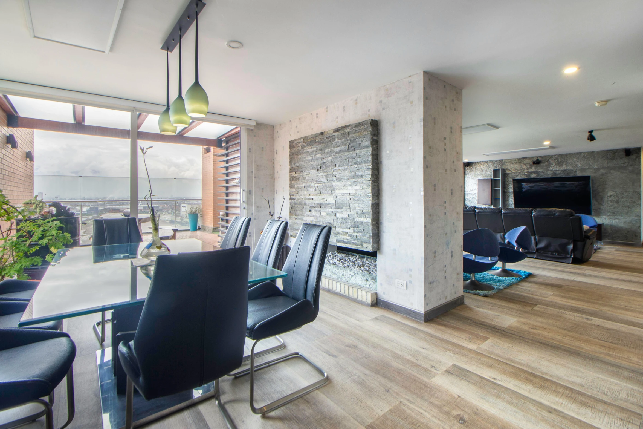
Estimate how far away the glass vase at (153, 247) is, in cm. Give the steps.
Edge pixels: (140, 252), (170, 252)
True size: about 21.3 cm
Size in the image = 170 - 140 = 30 px
Focal length: about 310 px
Depth = focal length * true size / size in the image = 310 * 21.3 / 30 = 220.1 cm
